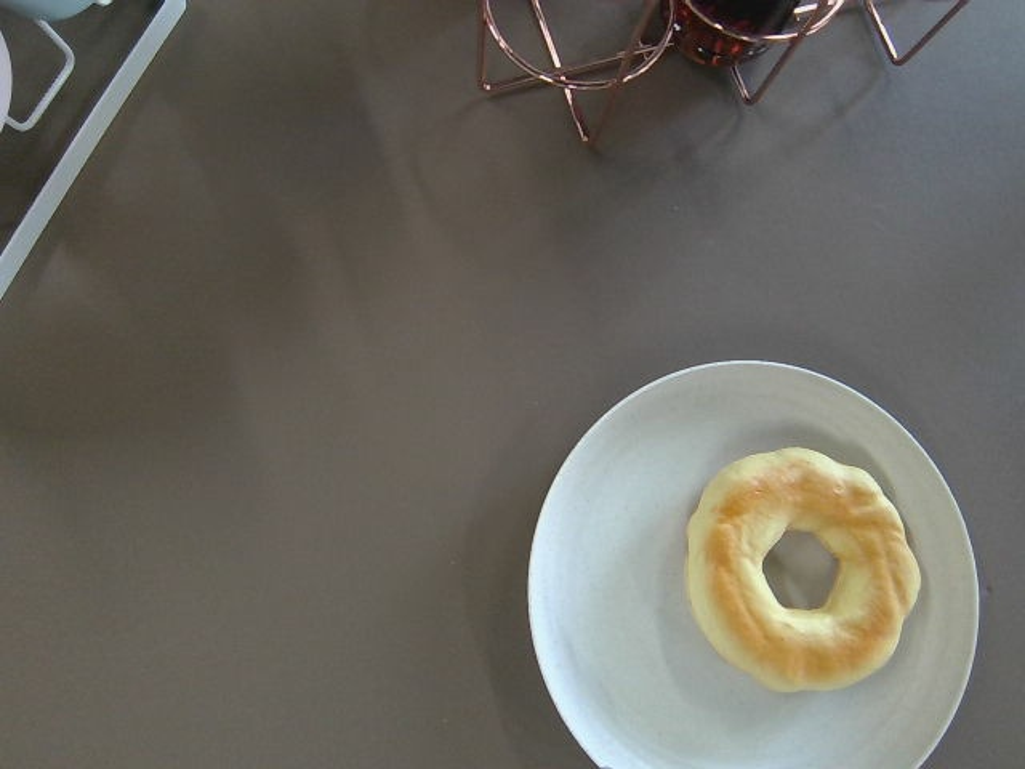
lens-to-plate at (643, 689) distance: 33cm
true distance the plate at (643, 689) to the donut at (771, 495): 10cm
the donut at (771, 495) grip opening: 10cm
